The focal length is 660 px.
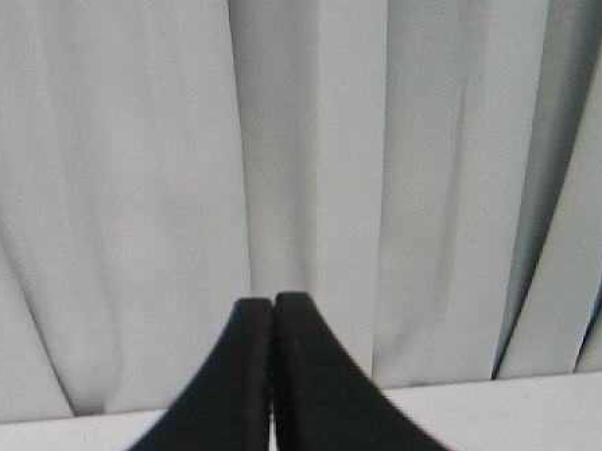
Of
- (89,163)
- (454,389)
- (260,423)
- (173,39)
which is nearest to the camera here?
(260,423)

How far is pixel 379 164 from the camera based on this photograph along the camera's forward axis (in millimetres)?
484

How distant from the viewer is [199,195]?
1.571 feet

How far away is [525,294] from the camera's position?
585 millimetres

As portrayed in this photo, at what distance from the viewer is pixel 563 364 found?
2.058ft

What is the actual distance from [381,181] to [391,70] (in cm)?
8.1

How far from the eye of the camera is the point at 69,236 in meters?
0.496

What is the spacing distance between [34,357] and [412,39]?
1.290 ft

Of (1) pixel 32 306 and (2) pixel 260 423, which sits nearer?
(2) pixel 260 423

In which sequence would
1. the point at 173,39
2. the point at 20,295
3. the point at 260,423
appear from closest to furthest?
1. the point at 260,423
2. the point at 173,39
3. the point at 20,295

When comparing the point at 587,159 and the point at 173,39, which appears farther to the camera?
the point at 587,159

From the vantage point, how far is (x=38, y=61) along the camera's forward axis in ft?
1.414

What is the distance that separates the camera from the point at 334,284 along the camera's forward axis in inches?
20.73

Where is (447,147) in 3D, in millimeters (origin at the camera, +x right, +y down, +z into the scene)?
(110, -58, 495)

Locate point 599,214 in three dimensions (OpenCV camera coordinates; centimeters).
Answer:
(23.5, -0.9, 53.0)

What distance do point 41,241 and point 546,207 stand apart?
1.316ft

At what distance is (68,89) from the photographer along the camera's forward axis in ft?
1.441

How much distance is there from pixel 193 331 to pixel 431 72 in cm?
27.8

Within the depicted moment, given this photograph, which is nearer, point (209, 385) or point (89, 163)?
point (209, 385)

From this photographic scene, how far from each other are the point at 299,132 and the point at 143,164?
0.114 meters

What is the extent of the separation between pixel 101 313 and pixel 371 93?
276 mm

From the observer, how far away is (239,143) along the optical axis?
1.523ft

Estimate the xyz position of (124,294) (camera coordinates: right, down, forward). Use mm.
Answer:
(-140, 55, 524)
